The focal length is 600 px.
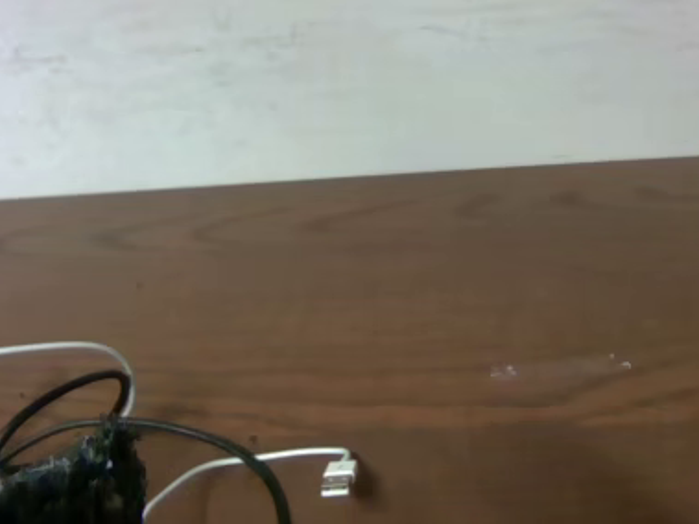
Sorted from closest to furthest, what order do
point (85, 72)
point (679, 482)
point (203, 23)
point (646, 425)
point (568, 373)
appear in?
point (679, 482) → point (646, 425) → point (568, 373) → point (203, 23) → point (85, 72)

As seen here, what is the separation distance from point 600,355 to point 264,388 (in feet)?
0.68

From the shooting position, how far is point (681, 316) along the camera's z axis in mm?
367

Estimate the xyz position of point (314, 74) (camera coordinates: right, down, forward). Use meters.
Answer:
(-0.032, -0.180, 0.583)

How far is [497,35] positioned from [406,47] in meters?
0.09

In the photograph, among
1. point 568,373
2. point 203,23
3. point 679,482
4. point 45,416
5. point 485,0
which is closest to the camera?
point 679,482

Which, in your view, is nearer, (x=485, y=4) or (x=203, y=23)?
(x=485, y=4)

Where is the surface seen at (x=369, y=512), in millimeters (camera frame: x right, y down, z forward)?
(10, 119, 286)

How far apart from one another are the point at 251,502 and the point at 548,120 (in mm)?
447

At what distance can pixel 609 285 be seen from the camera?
40.8cm

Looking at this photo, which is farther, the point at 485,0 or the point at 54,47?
the point at 54,47

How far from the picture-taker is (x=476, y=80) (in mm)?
563

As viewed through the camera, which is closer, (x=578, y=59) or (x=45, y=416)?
(x=45, y=416)

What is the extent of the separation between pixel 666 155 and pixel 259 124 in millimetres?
416

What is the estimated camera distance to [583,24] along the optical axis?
0.52m

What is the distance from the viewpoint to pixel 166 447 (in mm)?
344

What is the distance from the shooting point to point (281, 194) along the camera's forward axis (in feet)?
2.02

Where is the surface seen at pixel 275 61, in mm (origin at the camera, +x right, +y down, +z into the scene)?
(-68, -191, 582)

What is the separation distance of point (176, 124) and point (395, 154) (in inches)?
8.79

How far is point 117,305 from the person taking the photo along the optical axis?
0.48 meters

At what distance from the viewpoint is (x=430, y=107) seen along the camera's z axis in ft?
1.91

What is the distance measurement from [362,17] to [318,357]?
1.076 feet

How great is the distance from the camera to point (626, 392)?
1.054ft
